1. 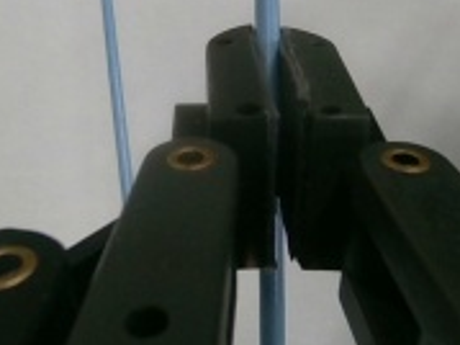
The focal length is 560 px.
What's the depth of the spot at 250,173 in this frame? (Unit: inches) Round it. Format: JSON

{"value_in": 3}

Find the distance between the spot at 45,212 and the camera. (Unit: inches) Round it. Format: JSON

{"value_in": 11}

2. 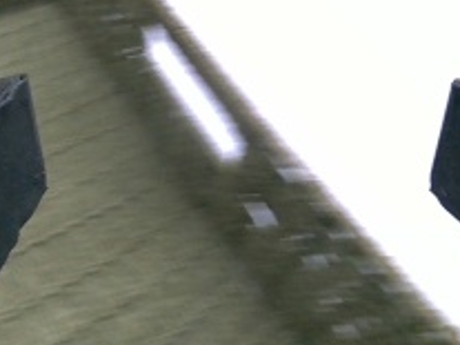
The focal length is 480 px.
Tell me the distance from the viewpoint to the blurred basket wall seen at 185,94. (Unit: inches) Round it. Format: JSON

{"value_in": 9}

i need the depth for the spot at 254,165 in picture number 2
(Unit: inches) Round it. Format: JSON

{"value_in": 8}

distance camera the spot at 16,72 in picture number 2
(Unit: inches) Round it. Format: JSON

{"value_in": 12}

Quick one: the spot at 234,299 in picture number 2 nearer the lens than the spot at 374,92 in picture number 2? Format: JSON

{"value": true}

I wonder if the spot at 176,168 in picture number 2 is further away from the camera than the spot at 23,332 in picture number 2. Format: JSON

{"value": true}

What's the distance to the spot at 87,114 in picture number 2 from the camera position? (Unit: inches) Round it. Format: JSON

{"value_in": 12}

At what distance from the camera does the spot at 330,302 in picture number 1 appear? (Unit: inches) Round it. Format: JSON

{"value_in": 12}

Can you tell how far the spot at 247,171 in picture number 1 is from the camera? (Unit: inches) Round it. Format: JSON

{"value_in": 3}

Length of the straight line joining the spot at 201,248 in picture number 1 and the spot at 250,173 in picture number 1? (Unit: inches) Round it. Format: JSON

{"value_in": 1}

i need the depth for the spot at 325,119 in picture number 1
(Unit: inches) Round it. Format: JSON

{"value_in": 3}

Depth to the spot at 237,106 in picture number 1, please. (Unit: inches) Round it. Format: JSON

{"value_in": 3}

